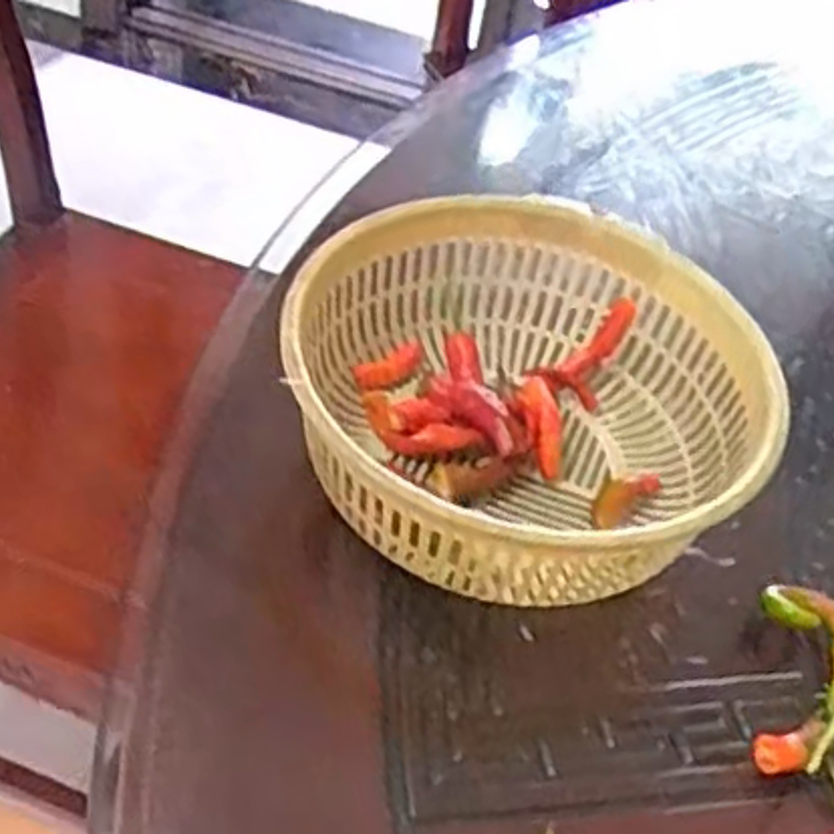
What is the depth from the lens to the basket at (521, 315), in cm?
47.3
